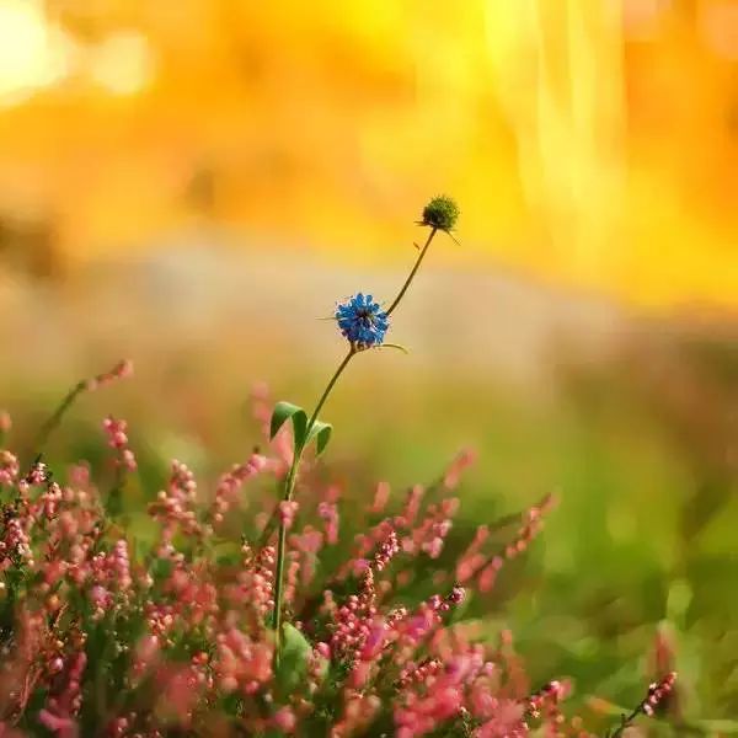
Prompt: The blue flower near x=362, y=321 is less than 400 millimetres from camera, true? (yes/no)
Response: no

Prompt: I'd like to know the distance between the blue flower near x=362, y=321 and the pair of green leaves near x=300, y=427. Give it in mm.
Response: 52 millimetres or so.

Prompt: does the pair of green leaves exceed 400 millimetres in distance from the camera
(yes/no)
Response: yes

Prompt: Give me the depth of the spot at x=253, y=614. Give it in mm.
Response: Depth: 799 millimetres.

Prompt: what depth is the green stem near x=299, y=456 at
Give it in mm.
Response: Somewhere near 814 millimetres.

